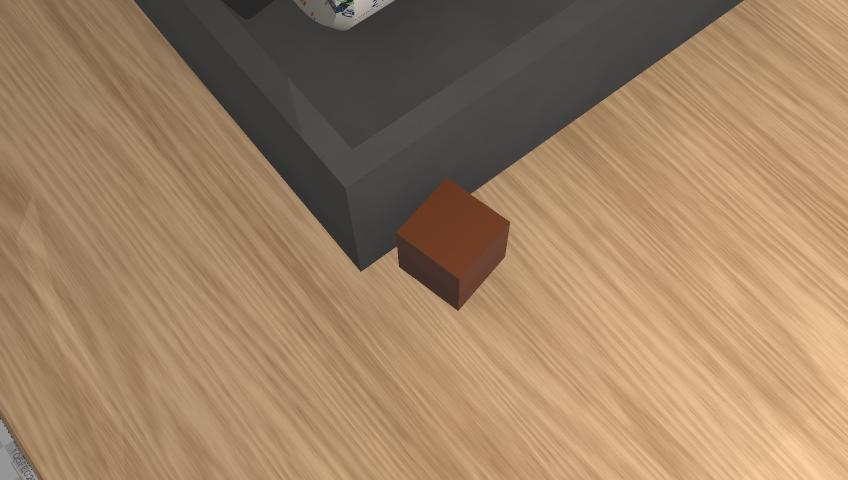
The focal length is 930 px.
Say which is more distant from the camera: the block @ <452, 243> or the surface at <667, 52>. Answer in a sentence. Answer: The surface at <667, 52> lies farther out.
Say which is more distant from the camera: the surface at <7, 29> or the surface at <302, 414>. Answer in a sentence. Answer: The surface at <7, 29> lies farther out.
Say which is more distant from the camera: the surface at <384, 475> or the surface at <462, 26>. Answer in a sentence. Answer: The surface at <462, 26> lies farther out.
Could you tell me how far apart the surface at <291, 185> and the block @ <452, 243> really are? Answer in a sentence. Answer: The distance is about 9.0 centimetres.
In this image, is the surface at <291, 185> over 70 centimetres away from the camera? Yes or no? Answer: no
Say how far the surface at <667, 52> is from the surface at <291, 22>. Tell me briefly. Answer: Around 18.9 centimetres.
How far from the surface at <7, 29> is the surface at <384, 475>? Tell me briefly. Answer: roughly 30.0 centimetres
